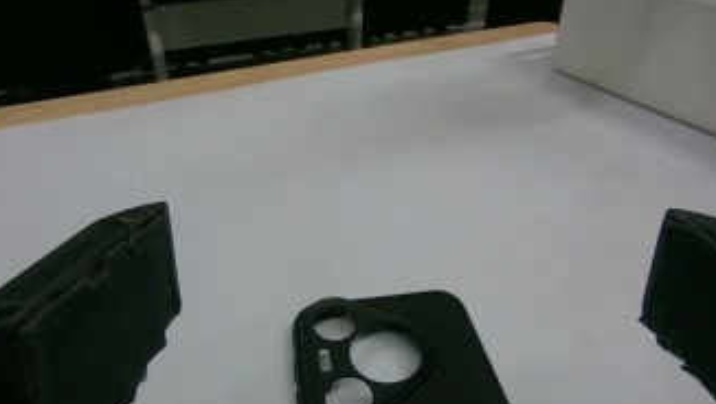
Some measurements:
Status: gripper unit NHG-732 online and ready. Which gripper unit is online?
NHG-732

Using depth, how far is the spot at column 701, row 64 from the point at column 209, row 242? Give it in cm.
38.7 centimeters

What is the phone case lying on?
A white tabletop

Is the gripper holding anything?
No, the gripper is open and holding nothing.

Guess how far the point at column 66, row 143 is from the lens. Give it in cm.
34.5 centimeters

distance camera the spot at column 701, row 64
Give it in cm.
36.6 centimeters

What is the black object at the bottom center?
A phone case with camera cutouts

